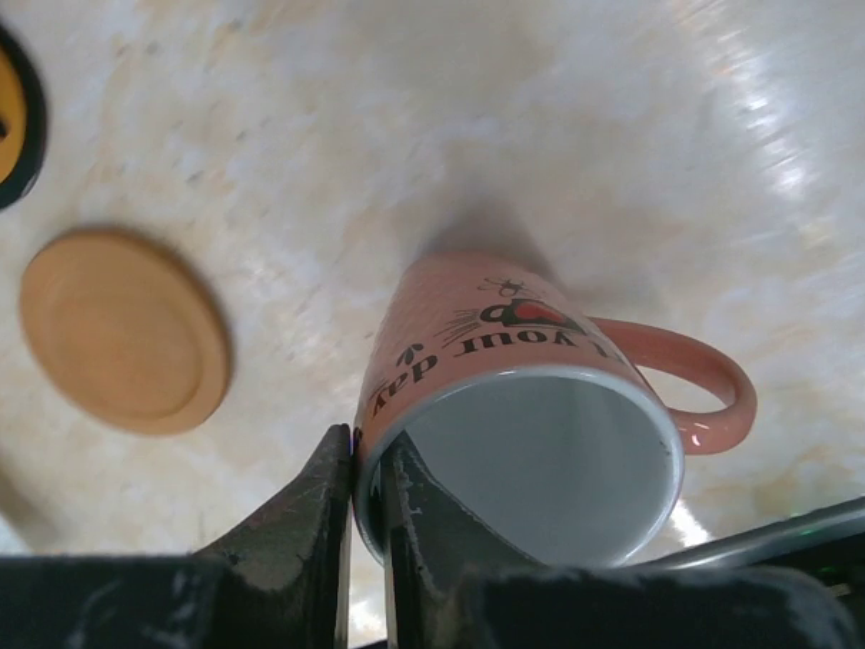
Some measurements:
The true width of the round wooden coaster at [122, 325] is 3.5 in.
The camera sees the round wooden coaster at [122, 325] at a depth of 9.5 in.
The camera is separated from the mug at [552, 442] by 6.2 in.
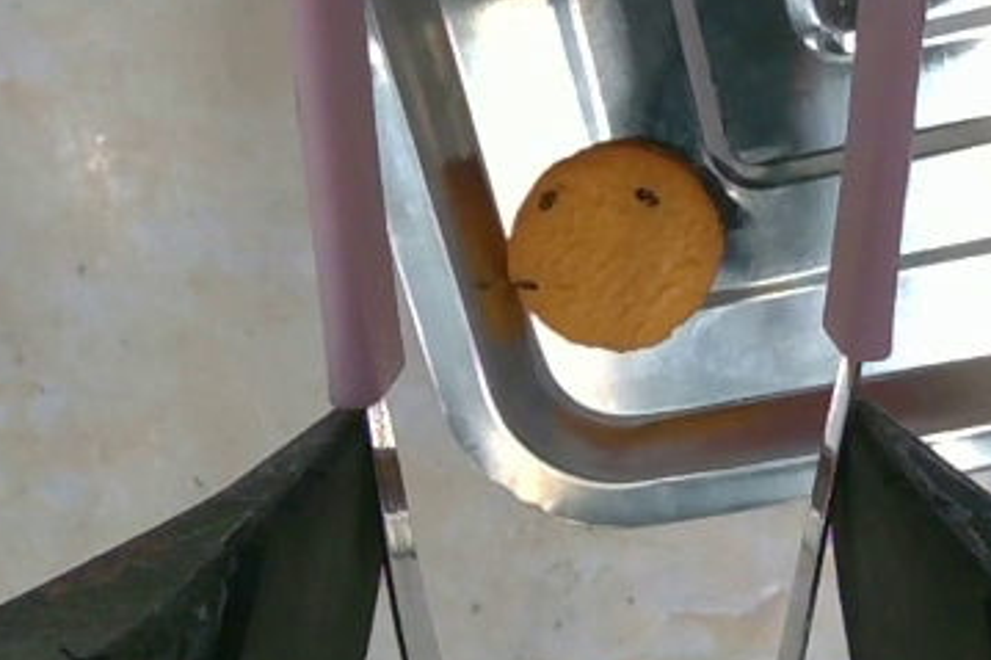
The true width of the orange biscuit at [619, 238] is 1.6 in.
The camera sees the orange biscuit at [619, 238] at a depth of 9.2 in.
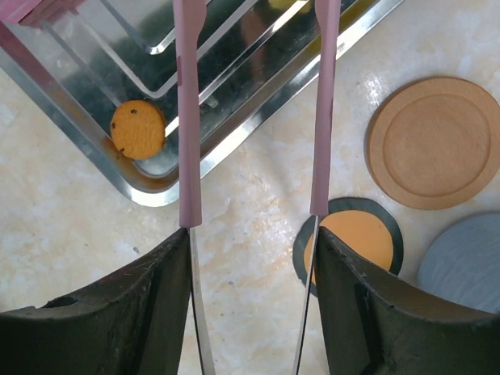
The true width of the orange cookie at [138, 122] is 1.6 in.
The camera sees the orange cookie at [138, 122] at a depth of 9.9 in.
